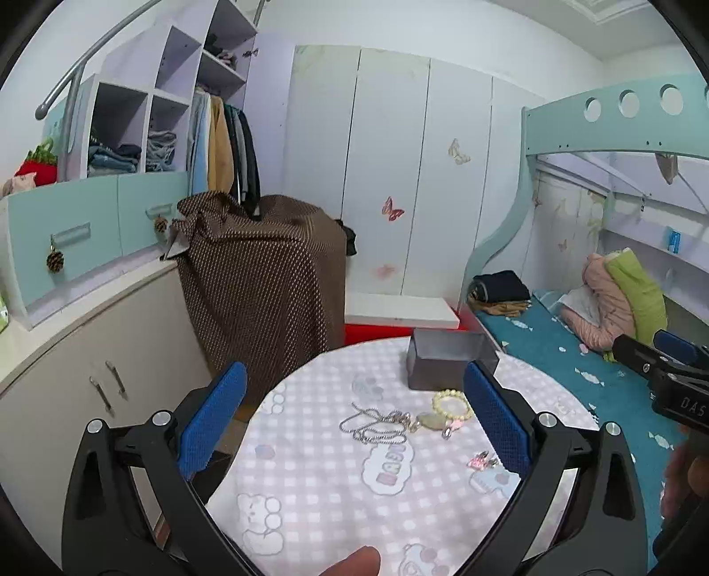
**Give the 3D distance separating the spot at pixel (302, 212) and the spot at pixel (566, 288). No need to be exact.**
1.9m.

**Give the 3D distance separating the spot at pixel (329, 495) and the spot at pixel (257, 254). No need to be exact.**
0.7m.

**Give the 3D distance separating the spot at pixel (496, 151) and the spot at pixel (501, 166). No need to be exact.**
0.1m.

**What's the extra depth of the spot at pixel (514, 208) beyond the spot at pixel (329, 495)? No need to be exact.**
1.2m.

**How far is the spot at pixel (501, 166) from where the picture was taken? No need to be exact.**
1.3m.

